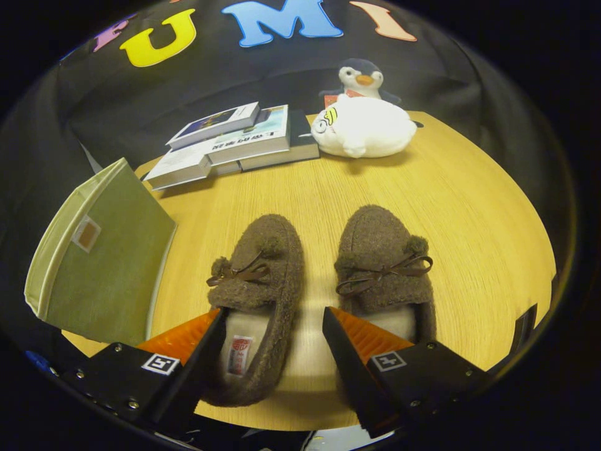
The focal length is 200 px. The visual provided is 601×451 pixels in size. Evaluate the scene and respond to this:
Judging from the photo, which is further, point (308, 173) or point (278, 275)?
point (308, 173)

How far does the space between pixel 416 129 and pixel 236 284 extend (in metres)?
0.399

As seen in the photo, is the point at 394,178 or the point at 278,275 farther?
the point at 394,178

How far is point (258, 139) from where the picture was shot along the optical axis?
0.339 m

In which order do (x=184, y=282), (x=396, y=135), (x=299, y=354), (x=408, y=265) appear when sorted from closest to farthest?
(x=408, y=265)
(x=299, y=354)
(x=184, y=282)
(x=396, y=135)

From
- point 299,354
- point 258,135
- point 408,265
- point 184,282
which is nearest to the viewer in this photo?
point 408,265

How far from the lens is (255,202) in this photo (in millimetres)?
331

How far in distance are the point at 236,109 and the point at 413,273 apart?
0.583 meters

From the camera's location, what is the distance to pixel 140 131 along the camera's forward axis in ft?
1.859

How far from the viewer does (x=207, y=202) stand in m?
0.359

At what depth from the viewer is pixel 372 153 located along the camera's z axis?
12.90 inches

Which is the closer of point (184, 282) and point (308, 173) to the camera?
point (184, 282)

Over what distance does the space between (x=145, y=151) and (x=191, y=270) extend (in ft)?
2.524

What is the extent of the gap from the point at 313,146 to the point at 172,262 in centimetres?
34.5

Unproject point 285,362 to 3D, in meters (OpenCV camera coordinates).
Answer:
(-0.010, 0.162, 0.166)

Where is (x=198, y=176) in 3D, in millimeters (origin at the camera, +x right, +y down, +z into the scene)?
(-196, -111, 354)

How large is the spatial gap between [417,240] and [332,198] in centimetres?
16.8

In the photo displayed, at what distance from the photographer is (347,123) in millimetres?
308

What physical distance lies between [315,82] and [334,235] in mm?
636

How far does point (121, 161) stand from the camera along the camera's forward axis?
0.201 m

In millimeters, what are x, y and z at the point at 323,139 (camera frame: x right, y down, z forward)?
(47, -181, 347)

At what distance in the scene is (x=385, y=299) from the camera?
136 millimetres

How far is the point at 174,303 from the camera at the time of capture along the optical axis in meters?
0.233
